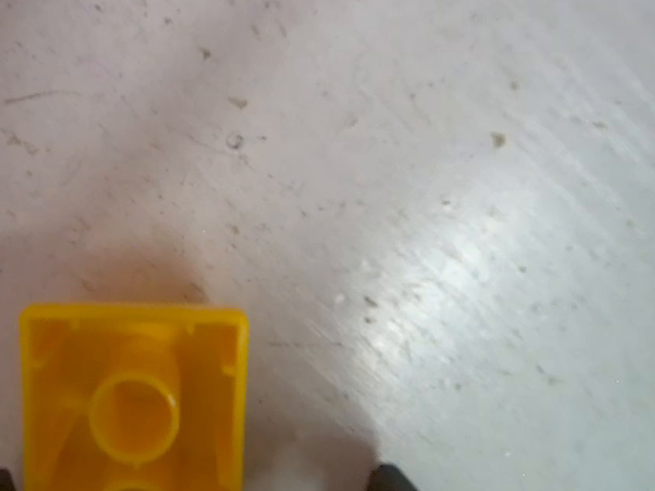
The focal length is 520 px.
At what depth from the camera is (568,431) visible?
0.369 feet

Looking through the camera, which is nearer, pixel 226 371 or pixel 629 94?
pixel 226 371

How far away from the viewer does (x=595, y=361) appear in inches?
4.35

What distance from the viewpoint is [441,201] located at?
97mm

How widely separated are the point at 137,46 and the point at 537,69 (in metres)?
0.066

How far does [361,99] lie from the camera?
90 millimetres

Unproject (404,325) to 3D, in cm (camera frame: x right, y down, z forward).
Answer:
(1.2, 1.3, 10.1)

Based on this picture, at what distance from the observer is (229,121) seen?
8.6 cm

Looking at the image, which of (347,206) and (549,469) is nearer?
(347,206)

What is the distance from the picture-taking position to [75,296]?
0.086 meters

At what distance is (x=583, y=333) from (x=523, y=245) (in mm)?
19

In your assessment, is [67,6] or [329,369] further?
[329,369]

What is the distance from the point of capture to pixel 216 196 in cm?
8.8

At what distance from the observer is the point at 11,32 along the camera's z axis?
7.5 centimetres

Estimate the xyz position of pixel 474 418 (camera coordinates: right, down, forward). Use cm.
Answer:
(2.5, 2.9, 10.8)

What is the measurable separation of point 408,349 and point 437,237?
0.020 m

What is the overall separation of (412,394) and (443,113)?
0.156 feet

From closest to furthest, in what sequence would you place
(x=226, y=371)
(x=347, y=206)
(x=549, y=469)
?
(x=226, y=371) < (x=347, y=206) < (x=549, y=469)

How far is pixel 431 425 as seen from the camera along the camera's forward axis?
0.107 metres

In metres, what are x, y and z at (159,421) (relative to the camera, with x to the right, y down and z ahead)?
(-0.025, 0.024, 0.074)

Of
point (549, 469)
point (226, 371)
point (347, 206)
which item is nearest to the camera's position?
point (226, 371)

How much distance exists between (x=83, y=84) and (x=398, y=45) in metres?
0.053

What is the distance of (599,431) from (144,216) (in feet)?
0.298
